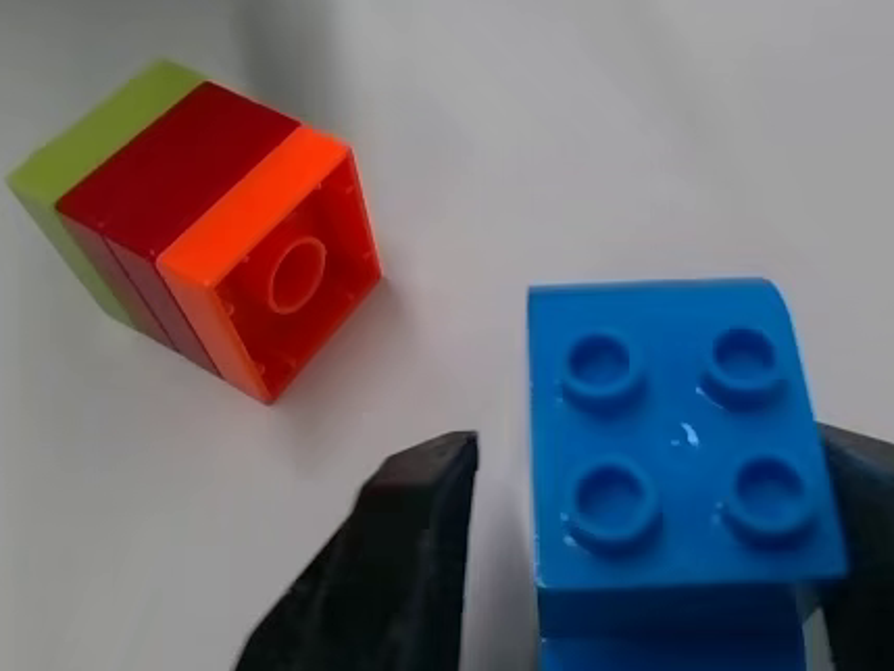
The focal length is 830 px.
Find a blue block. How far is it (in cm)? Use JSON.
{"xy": [684, 509], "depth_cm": 8.2}
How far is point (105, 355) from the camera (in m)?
0.141
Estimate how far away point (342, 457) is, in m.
0.132
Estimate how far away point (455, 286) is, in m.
0.147
